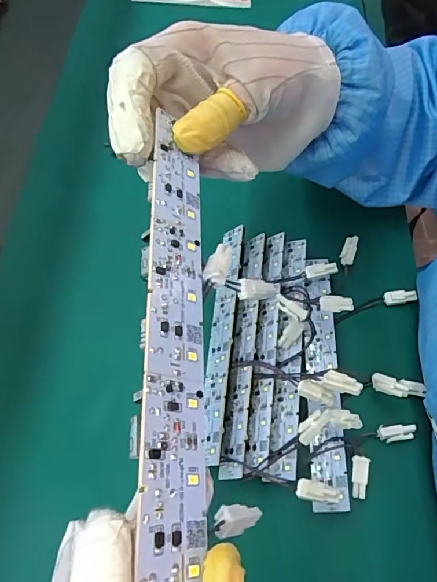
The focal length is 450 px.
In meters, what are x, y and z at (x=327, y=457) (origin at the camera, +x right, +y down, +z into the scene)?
(0.078, 0.114, 0.310)

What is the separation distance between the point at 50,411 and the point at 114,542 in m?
0.246

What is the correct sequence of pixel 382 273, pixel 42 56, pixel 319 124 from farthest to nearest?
pixel 42 56 > pixel 382 273 > pixel 319 124

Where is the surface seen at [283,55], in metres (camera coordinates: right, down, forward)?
(0.035, -0.121, 0.223)

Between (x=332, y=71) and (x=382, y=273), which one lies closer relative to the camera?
(x=332, y=71)

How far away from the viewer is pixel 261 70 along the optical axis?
0.215 meters

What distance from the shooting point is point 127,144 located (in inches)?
7.69

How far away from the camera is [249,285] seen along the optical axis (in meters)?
0.242

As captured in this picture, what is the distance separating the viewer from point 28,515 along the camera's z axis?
0.329 meters

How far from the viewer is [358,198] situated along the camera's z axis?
0.366 m

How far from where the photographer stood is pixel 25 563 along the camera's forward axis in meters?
0.315

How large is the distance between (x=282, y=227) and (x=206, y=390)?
155 millimetres

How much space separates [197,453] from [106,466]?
0.731 feet

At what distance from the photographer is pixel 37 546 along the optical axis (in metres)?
0.320

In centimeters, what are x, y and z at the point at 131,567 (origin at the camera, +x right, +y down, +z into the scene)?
(-2.0, 7.0, 12.4)

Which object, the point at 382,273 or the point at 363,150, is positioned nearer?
the point at 363,150

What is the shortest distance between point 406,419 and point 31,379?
0.897ft

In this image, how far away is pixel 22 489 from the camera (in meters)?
0.336

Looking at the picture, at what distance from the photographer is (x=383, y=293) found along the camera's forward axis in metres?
0.368

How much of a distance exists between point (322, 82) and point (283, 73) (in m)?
0.029

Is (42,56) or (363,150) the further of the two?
(42,56)

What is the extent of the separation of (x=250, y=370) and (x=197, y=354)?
17.2cm

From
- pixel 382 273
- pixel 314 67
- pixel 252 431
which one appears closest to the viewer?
pixel 314 67
